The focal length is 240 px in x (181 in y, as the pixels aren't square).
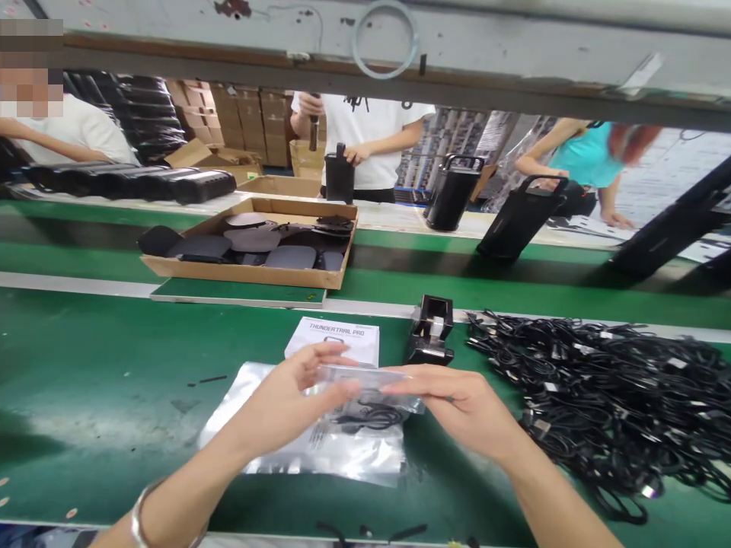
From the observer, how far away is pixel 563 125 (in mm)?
798

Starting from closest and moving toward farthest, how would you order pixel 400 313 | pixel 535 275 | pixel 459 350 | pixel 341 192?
pixel 459 350 < pixel 400 313 < pixel 535 275 < pixel 341 192

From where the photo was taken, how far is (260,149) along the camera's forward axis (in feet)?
13.29

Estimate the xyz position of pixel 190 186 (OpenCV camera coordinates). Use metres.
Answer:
(-0.569, -0.377, 0.778)

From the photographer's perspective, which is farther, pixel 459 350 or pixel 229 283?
pixel 229 283

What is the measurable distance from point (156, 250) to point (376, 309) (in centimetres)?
43.2

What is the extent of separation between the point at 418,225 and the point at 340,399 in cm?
76.9

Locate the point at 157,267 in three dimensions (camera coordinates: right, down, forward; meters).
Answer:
(-0.360, -0.016, 0.417)

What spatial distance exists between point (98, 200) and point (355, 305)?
1.00 meters

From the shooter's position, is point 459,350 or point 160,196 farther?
point 160,196

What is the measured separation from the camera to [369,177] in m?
0.91

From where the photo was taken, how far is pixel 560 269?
719 mm

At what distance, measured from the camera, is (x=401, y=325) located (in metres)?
0.41

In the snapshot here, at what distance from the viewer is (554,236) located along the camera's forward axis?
2.844 feet

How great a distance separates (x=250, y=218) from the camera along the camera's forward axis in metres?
0.65

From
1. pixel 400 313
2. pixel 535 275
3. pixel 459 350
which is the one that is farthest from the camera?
pixel 535 275

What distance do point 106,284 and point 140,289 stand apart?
101 mm

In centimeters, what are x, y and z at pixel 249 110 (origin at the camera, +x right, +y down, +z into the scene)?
(-165.2, -310.1, 340.2)

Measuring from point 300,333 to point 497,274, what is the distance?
0.66 m

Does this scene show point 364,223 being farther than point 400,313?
Yes

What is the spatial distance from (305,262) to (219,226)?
0.958 ft

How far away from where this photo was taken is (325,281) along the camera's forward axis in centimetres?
43.0

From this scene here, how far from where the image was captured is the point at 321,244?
1.621ft
